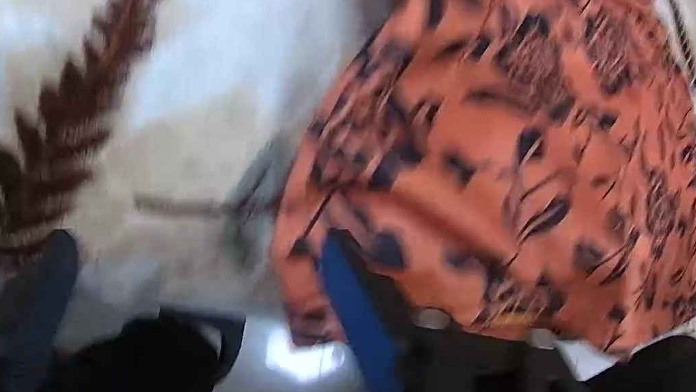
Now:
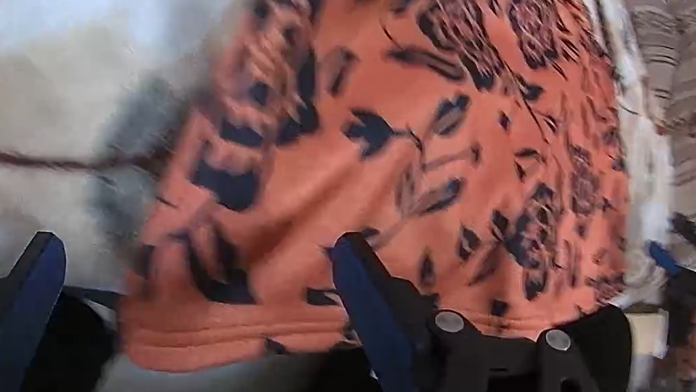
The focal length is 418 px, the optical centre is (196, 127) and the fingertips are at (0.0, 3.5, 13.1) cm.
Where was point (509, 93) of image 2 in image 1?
[583, 122]
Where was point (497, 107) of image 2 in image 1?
[572, 137]
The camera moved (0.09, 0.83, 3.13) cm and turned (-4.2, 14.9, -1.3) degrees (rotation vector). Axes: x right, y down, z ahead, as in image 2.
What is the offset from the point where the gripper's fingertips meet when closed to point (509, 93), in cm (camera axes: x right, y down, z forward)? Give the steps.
Same point in image 1: (583, 122)
Lens distortion: too large to triangulate
Depth ≈ 18.5 cm
Right of the camera ≈ 17.5 cm
Down from the camera ≈ -1.9 cm
From the fingertips = (right, down, depth) − fingertips = (17.5, -1.9, 18.5) − (0.0, 3.5, 13.1) = (17.5, -5.4, 5.4) cm
Would closing now pinch that exact spot? no
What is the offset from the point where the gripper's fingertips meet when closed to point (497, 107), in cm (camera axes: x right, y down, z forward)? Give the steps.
Same point in image 1: (572, 137)
Lens distortion: too large to triangulate
Depth ≈ 17.7 cm
Right of the camera ≈ 15.8 cm
Down from the camera ≈ -1.1 cm
From the fingertips = (right, down, depth) − fingertips = (15.8, -1.1, 17.7) − (0.0, 3.5, 13.1) = (15.8, -4.6, 4.6) cm
Would closing now pinch that exact spot? no
